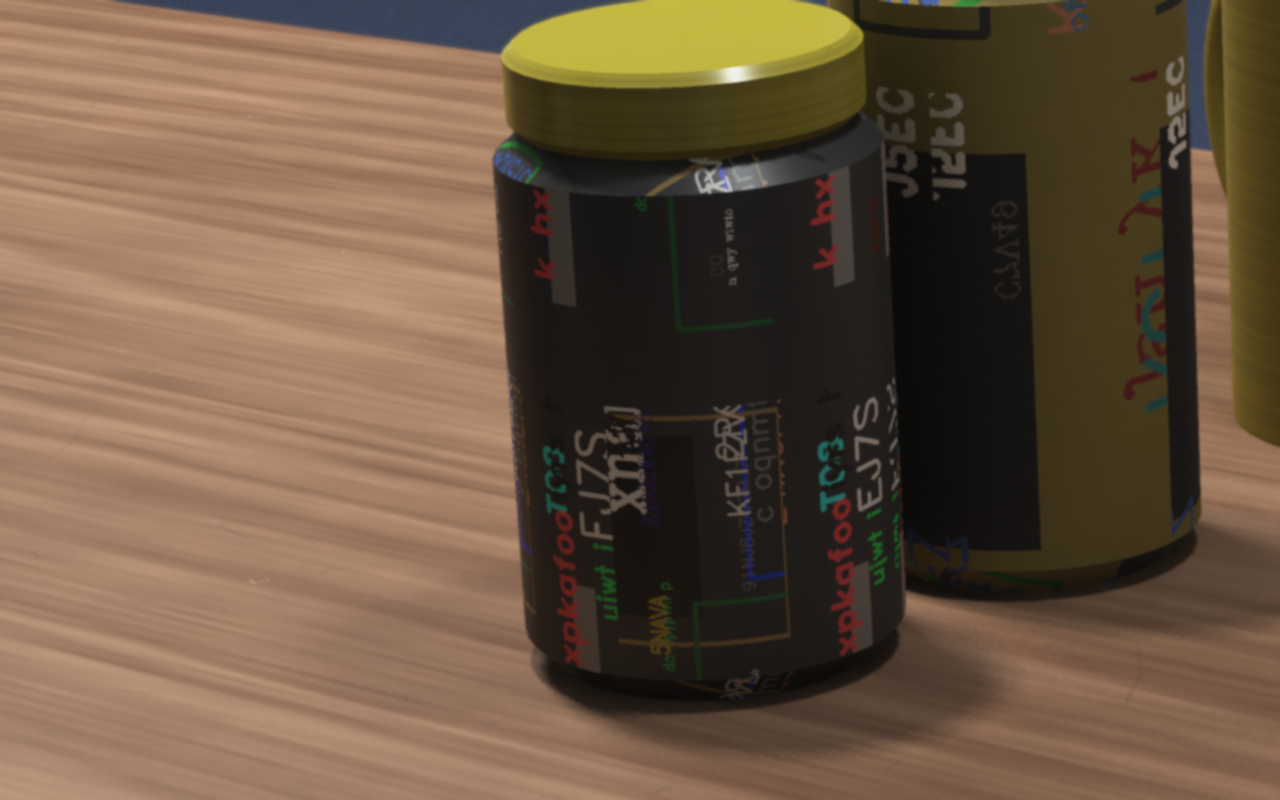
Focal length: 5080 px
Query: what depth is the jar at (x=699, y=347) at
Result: Approximately 0.859 metres.
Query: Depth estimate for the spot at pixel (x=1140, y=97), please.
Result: Approximately 0.905 metres.
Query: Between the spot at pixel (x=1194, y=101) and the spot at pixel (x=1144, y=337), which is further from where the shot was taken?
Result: The spot at pixel (x=1194, y=101).
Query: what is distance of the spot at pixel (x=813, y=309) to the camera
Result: Approximately 0.864 metres.
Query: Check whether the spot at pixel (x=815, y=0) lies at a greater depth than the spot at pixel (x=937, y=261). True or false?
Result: True.
